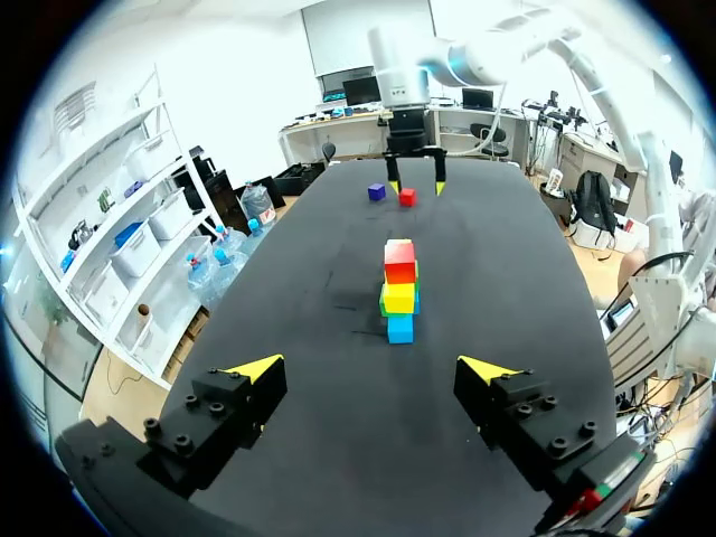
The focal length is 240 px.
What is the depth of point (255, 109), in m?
2.001
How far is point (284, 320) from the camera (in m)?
0.345
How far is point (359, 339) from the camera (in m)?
0.306
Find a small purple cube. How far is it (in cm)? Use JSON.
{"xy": [376, 190], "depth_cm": 54.1}
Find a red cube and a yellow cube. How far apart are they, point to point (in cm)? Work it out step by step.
Red cube: at (408, 196), depth ≈ 50.9 cm
Yellow cube: at (398, 295), depth ≈ 24.0 cm
Gap in the image plane ≈ 20.7 cm
Depth gap = 50.9 - 24.0 = 26.9 cm
Total distance = √(gap in the image plane² + depth gap²) = √(20.7² + 26.9²) = 33.9 cm
